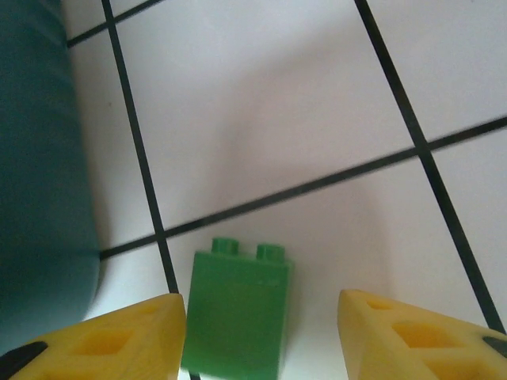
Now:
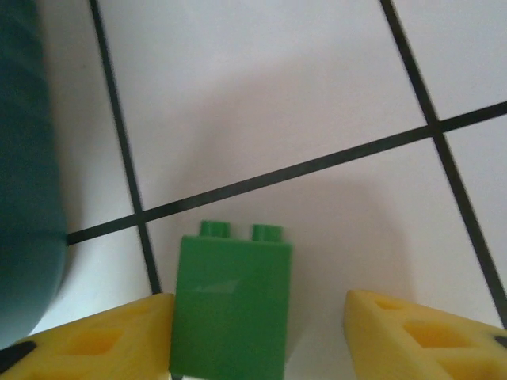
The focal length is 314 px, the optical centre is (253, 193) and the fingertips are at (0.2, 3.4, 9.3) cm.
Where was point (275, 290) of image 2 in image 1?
[275, 302]
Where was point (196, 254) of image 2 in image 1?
[207, 270]
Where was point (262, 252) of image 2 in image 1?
[265, 270]
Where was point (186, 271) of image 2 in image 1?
[198, 285]
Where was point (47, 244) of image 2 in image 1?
[83, 261]
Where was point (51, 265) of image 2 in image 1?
[86, 279]
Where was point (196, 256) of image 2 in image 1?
[207, 272]
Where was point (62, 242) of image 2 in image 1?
[96, 259]
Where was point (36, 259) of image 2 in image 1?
[75, 275]
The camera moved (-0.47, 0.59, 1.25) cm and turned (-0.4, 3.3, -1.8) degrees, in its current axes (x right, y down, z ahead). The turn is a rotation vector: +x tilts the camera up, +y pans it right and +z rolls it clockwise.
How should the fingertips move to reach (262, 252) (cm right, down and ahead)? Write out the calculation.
Same point in image 1: (265, 270)
Lens distortion: small
Corrected for the turn = (265, 270) rotated by (0.4, -3.3, 1.8) degrees = (245, 268)
Disparity in x = 245 − 262 = -17 px
Pixels from centre = 245 − 253 = -8 px
Depth = (focal length × move right − pixels from centre × move ahead) ÷ disparity = (314 × (-0.47) − (-8) × 1.25) ÷ (-17) = (-147.58 − (-10)) ÷ (-17) = -137.58 ÷ (-17) = 8.1 cm
Right of the camera = (x − centre x) × depth ÷ focal length = (262 − 253) × 8.1 ÷ 314 = 0.2 cm
Down from the camera = (y − centre y) × depth ÷ focal length = (252 − 193) × 8.1 ÷ 314 = 1.5 cm
From the fingertips = (right, down, depth) − fingertips = (0.2, 1.5, 8.1) − (0.2, 3.4, 9.3) = (0.0, -1.9, -1.2) cm
Would closing now pinch that exact spot? no
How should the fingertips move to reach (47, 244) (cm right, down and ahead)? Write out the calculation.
Same point in image 1: (83, 261)
Lens distortion: small
Corrected for the turn = (83, 261) rotated by (0.4, -3.3, 1.8) degrees = (57, 255)
Disparity in y = 255 − 244 = 11 px
Pixels from centre = 255 − 193 = 62 px
Depth = (focal length × move down − pixels from centre × move ahead) ÷ disparity = (314 × 0.59 − 62 × 1.25) ÷ 11 = (185.26 − 77.5) ÷ 11 = 107.76 ÷ 11 = 9.8 cm
Right of the camera = (x − centre x) × depth ÷ focal length = (47 − 253) × 9.8 ÷ 314 = -6.4 cm
Down from the camera = (y − centre y) × depth ÷ focal length = (244 − 193) × 9.8 ÷ 314 = 1.6 cm
From the fingertips = (right, down, depth) − fingertips = (-6.4, 1.6, 9.8) − (0.2, 3.4, 9.3) = (-6.6, -1.8, 0.5) cm
Would closing now pinch that exact spot? no
